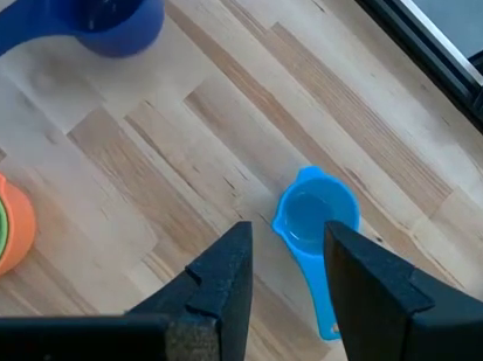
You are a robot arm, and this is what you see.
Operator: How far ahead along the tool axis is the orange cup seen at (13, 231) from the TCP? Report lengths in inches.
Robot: 5.2 inches
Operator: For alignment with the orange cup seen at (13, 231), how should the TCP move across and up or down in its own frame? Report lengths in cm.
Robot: 17.9 centimeters left, 7.3 centimeters down
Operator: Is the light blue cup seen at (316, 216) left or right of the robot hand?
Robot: right
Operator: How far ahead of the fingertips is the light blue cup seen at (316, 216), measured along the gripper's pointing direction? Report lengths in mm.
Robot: 184 millimeters
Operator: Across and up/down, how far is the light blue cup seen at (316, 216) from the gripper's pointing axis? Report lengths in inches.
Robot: 1.5 inches right, 3.4 inches down
